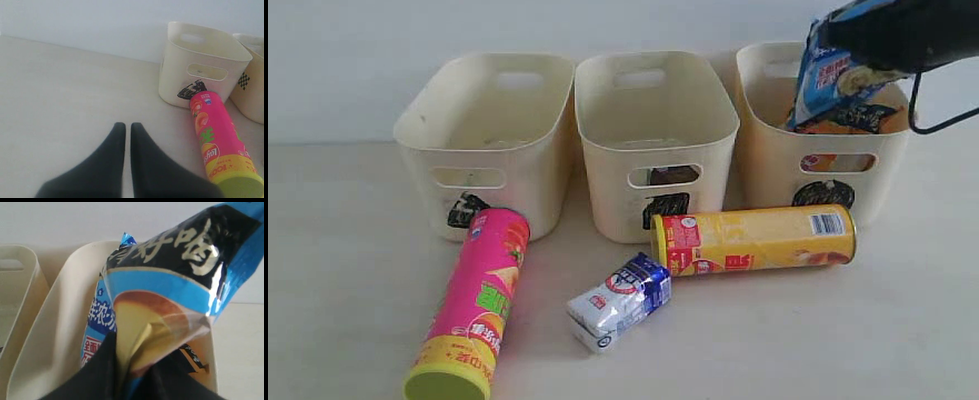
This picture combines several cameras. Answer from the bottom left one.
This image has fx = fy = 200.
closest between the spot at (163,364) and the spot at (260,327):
The spot at (163,364)
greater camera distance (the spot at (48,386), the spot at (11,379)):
The spot at (48,386)
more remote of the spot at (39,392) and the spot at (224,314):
The spot at (224,314)
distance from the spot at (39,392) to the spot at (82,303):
13 cm
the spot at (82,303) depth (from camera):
31 cm
